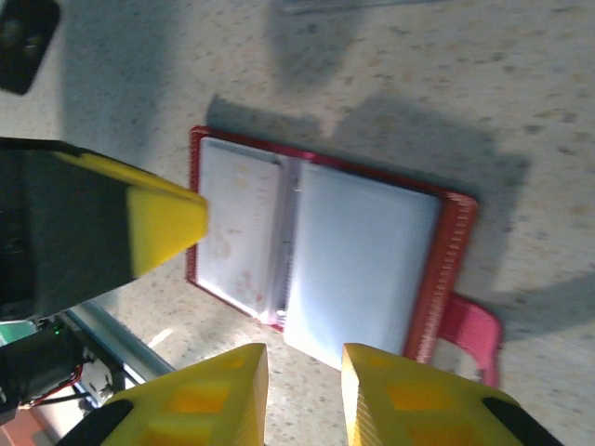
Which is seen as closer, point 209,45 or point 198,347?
point 209,45

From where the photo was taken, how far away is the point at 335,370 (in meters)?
0.194

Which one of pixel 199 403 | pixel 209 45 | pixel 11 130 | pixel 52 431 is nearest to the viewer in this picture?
pixel 199 403

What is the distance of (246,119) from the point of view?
0.628 ft

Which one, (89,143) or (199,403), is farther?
(89,143)

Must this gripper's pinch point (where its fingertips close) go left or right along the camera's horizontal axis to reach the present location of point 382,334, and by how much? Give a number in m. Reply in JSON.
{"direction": "right", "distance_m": 0.035}

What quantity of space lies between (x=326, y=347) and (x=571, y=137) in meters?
0.131

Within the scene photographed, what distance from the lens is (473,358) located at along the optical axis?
0.147 metres

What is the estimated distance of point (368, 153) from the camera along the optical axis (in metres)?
0.155

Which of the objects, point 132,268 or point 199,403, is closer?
point 199,403

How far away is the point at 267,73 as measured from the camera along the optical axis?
17.7cm

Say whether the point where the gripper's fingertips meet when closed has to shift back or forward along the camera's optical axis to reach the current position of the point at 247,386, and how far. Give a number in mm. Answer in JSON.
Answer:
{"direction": "back", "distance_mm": 25}

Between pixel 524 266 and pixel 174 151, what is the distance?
7.96 inches

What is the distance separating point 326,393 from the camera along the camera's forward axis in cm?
20.2

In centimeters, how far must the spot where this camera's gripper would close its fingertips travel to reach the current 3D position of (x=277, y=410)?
16.1

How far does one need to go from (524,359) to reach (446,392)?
0.308 feet

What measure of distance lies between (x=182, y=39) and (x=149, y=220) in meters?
0.126

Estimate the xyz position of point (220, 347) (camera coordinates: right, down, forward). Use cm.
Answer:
(-5.4, 8.4, 25.3)

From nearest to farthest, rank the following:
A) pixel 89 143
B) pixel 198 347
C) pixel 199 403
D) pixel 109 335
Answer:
1. pixel 199 403
2. pixel 198 347
3. pixel 89 143
4. pixel 109 335

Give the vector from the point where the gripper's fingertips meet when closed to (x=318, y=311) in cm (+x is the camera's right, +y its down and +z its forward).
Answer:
(0.8, 0.7, 8.4)

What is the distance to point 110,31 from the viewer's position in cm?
24.6

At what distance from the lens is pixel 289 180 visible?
175 mm

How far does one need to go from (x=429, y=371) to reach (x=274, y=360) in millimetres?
163

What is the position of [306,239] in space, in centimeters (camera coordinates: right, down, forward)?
(0.4, 0.6, 17.3)

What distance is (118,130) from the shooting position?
0.882 feet

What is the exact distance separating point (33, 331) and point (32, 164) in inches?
16.09

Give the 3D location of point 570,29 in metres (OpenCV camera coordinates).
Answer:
(0.081, -0.059, 0.107)
